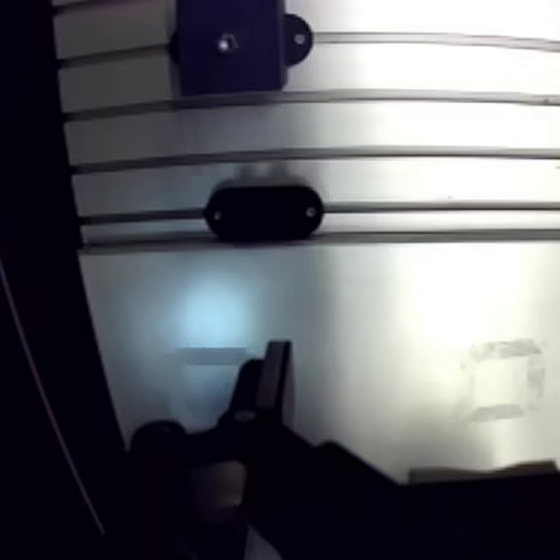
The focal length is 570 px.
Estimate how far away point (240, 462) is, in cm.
11.6
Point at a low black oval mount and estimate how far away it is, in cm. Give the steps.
Position in the image: (253, 215)
Opposite edges: (204, 215), (322, 212)
Apparent span = sqrt((322 - 204)^2 + (215 - 212)^2) = 118 px
True span: about 10.4 cm
Depth = focal length * true span / apparent span = 570 * 10.4 / 118 = 50.2 cm
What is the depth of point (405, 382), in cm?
57.1
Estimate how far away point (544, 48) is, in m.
0.449
